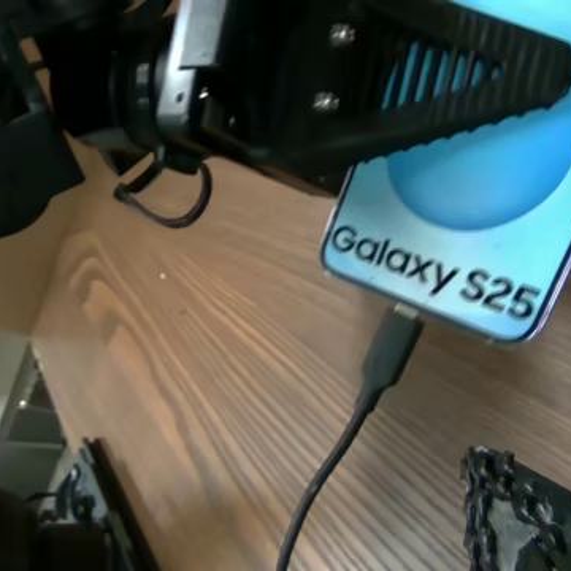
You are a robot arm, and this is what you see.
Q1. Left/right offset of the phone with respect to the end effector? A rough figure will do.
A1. The TCP must translate sideways to align with the phone, by 7 cm to the right.

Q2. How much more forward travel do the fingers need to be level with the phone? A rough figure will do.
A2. The approach-axis offset between the TCP and the phone is 7 cm.

